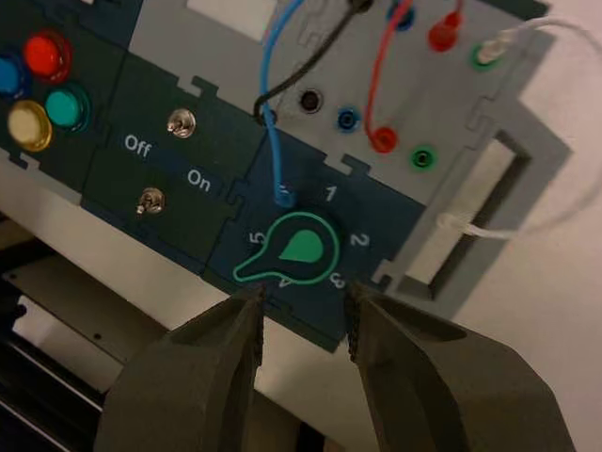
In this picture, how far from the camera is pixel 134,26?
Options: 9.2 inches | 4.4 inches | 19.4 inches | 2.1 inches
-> 9.2 inches
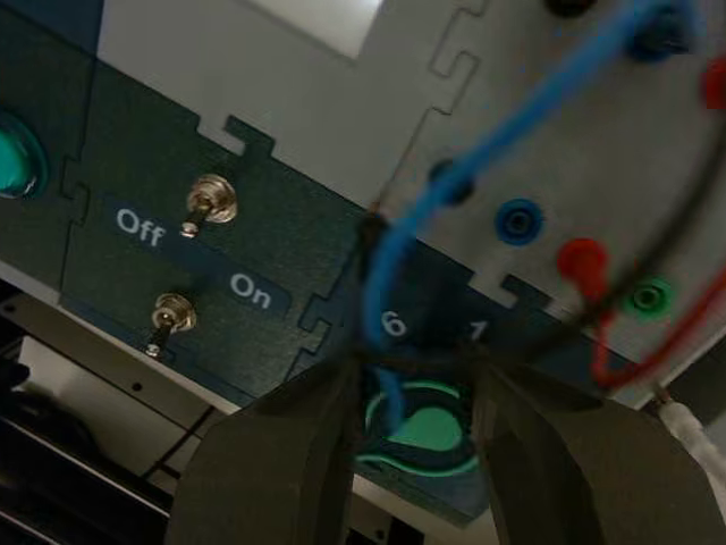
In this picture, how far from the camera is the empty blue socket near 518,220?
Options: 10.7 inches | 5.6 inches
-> 5.6 inches
